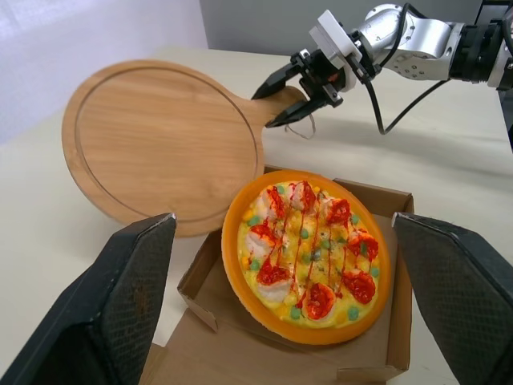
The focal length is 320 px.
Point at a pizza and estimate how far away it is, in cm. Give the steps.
Position in the image: (309, 254)
Opposite edges: (236, 247), (381, 261)
Span in the image = sqrt((381 - 236)**2 + (261 - 247)**2) = 146 px
Real span ~ 14.3 cm
Depth = focal length * real span / span in the image = 320 * 14.3 / 146 = 31.3 cm
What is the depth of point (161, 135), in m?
0.307
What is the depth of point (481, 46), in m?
0.327
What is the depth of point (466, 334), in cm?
6.7
